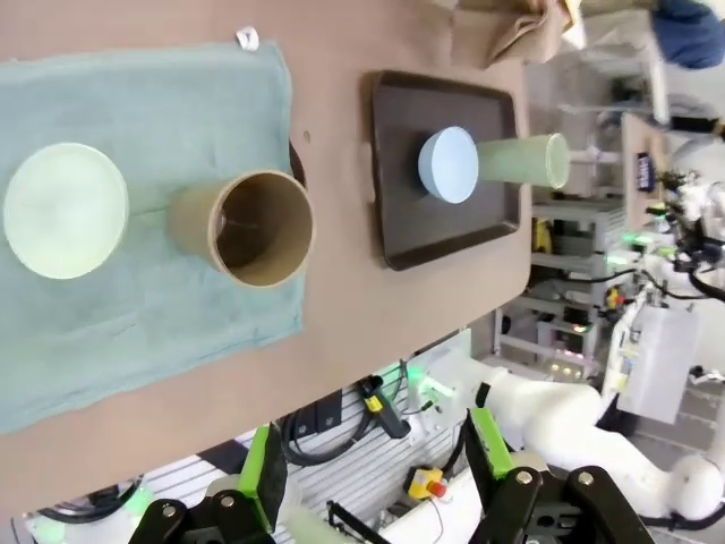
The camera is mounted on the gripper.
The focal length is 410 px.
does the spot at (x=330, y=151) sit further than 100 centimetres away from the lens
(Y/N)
N.

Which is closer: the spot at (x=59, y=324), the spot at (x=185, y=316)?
The spot at (x=59, y=324).

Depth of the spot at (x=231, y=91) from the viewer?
40.8 centimetres.

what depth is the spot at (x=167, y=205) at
39.0 centimetres.

